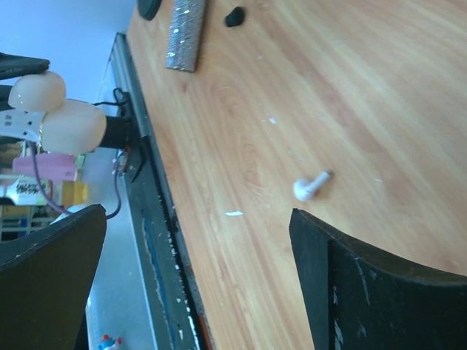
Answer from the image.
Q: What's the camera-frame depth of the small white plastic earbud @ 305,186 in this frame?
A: Around 245 millimeters
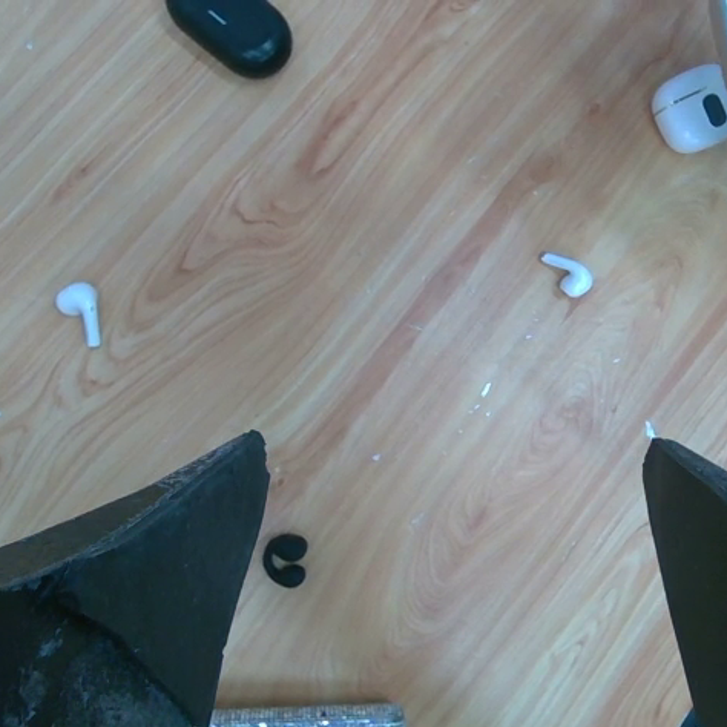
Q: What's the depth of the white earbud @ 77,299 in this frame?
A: Around 316 millimeters
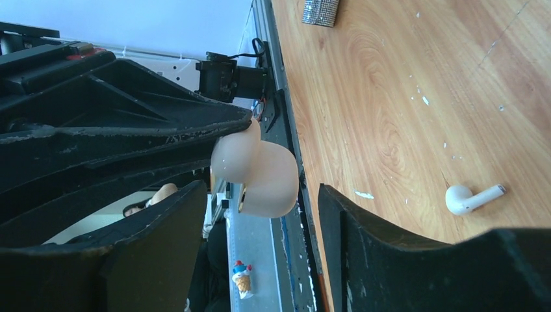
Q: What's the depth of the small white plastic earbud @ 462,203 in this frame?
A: Around 165 millimeters
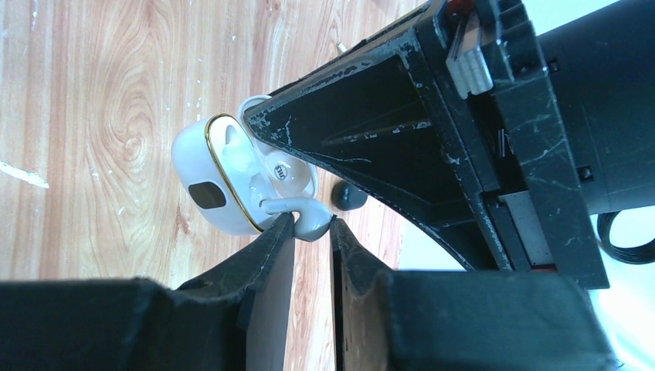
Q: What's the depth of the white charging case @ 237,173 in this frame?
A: Around 130 millimeters
